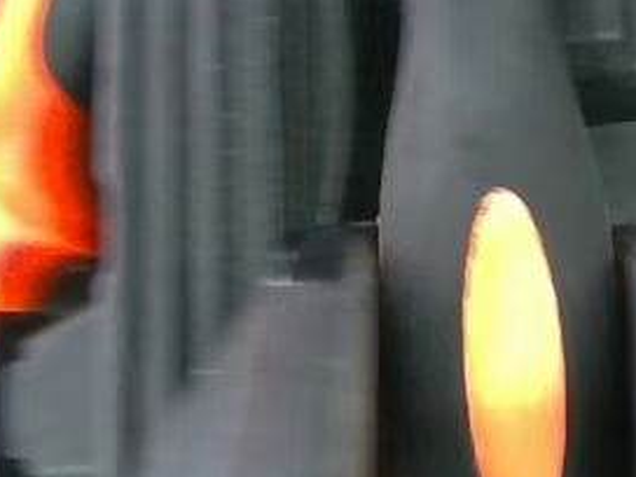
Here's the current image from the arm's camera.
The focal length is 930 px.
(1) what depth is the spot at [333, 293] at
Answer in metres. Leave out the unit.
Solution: 0.076
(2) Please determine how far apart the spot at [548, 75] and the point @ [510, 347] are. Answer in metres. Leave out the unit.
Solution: 0.025
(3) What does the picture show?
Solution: A blurry close-up of dark grey, partly ridged surfaces, with a bright orange-yellow oval on a smooth dark shape at right and a glowing red-orange area at left.
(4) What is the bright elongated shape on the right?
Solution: A glowing orange-yellow oval
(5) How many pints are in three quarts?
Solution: Six pints
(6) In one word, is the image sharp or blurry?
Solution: Blurry
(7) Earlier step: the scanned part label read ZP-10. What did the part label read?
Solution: ZP-10
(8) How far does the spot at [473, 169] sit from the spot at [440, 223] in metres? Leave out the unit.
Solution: 0.005
